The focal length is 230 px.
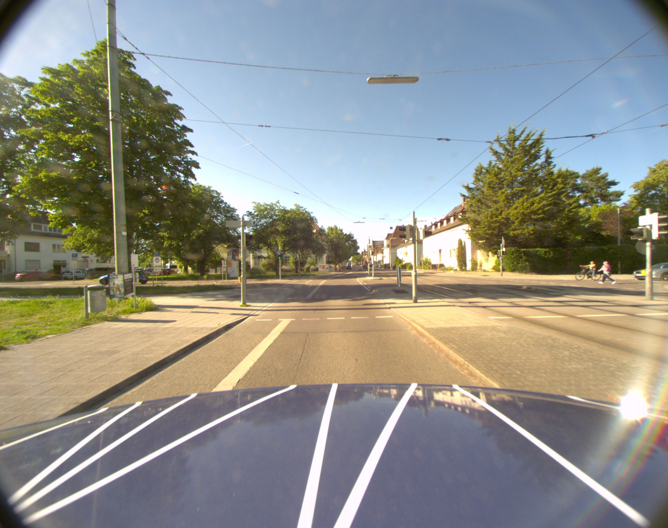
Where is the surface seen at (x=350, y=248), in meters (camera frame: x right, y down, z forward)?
(4.30, -5.11, 65.58)

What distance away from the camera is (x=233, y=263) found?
94.2 feet

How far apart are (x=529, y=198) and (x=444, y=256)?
18698mm

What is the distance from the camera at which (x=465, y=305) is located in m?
8.77

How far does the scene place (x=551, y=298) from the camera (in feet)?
32.7

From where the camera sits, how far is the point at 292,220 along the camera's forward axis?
28.4 meters

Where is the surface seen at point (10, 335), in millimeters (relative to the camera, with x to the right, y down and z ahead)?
(-7852, 1659, 5665)

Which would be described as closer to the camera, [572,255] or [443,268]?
[572,255]

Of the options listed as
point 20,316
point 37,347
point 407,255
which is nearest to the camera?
point 37,347

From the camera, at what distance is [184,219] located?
14.4 meters

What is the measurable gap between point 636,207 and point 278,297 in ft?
148

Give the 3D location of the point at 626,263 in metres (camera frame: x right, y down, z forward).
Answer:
(30.41, -0.28, 24.49)

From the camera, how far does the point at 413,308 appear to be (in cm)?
826

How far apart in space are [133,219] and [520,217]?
33.0 meters

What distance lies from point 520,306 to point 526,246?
82.9ft

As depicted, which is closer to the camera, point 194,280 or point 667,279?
point 667,279

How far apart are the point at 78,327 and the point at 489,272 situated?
33.4 meters

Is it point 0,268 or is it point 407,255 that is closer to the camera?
point 0,268

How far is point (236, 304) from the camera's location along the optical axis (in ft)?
33.0

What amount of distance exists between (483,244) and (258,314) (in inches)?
1169

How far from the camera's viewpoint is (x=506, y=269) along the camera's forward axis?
27.4m

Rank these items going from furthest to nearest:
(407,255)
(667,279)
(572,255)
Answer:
(407,255) > (572,255) > (667,279)

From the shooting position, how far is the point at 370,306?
29.6 ft
